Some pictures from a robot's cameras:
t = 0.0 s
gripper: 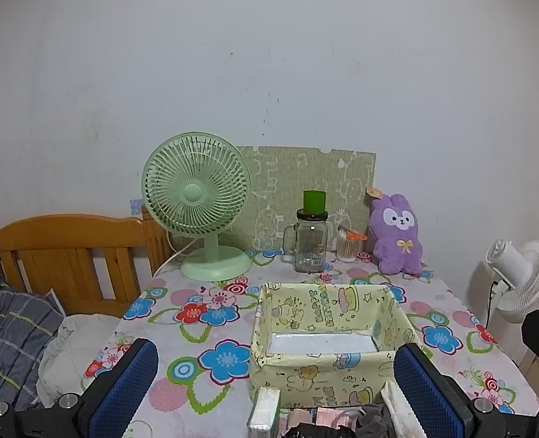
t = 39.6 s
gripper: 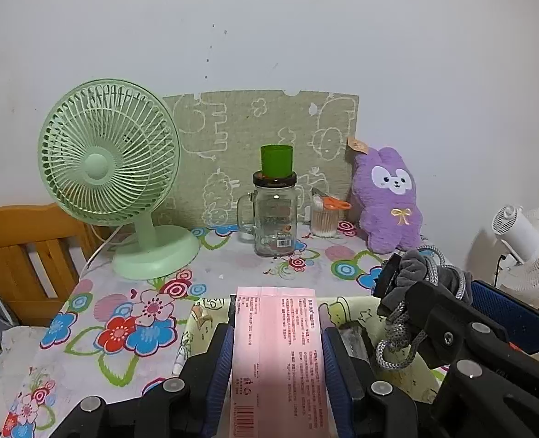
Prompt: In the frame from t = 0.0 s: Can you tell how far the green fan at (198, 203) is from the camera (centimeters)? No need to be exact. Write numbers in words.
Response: fifty-two centimetres

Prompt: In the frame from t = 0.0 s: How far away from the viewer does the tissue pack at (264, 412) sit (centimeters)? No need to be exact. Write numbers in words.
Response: twenty-two centimetres

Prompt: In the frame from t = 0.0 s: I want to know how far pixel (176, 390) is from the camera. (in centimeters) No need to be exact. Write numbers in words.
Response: thirty-one centimetres

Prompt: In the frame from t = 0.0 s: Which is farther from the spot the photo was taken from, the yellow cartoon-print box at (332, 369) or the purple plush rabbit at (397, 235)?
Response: the purple plush rabbit

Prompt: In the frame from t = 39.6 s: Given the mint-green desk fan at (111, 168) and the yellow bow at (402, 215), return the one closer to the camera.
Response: the mint-green desk fan

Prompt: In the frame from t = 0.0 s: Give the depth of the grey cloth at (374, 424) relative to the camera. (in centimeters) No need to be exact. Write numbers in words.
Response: twenty-one centimetres

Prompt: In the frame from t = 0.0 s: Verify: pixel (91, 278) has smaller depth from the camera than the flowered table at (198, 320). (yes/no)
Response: no

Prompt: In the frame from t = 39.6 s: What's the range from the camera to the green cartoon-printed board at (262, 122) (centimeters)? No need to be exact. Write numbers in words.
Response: fifty-four centimetres

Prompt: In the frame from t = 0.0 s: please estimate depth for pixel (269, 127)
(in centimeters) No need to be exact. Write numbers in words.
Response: seventy centimetres

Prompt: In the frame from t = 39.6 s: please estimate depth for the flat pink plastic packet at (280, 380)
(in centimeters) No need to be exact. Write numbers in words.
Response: nine centimetres

